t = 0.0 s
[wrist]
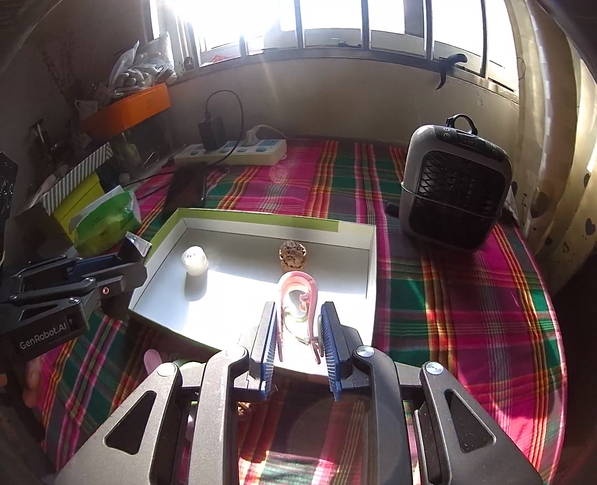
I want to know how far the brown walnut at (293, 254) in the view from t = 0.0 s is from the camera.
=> That's 20.9 centimeters.
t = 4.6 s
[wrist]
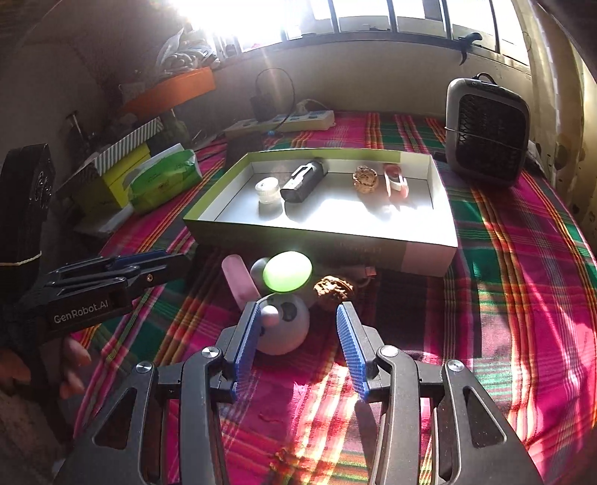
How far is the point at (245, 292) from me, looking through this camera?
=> Looks like 15.7 centimeters.
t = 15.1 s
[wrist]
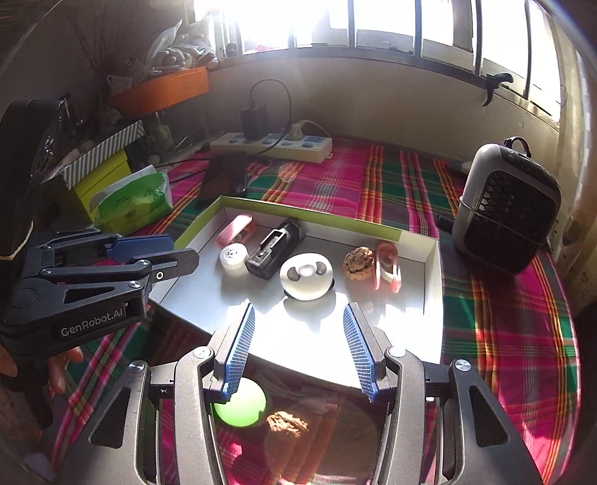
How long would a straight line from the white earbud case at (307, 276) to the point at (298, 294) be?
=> Straight line: 1.7 centimeters.
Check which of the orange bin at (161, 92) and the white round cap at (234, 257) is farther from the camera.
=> the orange bin
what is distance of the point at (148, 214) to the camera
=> 27.3 centimeters or so.
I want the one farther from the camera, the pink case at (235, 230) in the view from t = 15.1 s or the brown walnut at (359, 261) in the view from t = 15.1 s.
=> I'd go with the pink case.
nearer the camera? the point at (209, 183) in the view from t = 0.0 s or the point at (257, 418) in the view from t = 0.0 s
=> Closer: the point at (257, 418) in the view from t = 0.0 s
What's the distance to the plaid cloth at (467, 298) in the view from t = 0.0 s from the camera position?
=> About 18.6 centimeters.
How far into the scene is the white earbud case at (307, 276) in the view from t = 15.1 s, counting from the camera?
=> About 19.0 centimeters from the camera.
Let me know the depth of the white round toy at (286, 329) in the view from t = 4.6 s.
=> Its depth is about 13.2 centimeters.
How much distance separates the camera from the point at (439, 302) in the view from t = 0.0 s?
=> I'd say 18.8 centimeters.
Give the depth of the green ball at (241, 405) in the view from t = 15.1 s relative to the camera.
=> Depth: 11.2 centimeters.
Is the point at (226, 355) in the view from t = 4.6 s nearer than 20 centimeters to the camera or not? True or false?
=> true
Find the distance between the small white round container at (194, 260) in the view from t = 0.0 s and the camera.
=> 22.3 centimeters, roughly.
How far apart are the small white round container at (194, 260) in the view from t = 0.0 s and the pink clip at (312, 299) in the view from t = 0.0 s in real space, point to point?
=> 15.9 centimeters or so.
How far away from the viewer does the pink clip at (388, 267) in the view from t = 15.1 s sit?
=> I'd say 19.3 centimeters.
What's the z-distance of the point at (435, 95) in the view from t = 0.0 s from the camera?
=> Estimated at 33.7 centimeters.
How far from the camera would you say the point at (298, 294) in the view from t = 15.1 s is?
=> About 19.1 centimeters from the camera.
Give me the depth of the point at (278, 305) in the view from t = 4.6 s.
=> The depth is 13.8 centimeters.
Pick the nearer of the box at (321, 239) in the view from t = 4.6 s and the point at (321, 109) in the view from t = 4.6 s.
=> That's the box at (321, 239) in the view from t = 4.6 s.
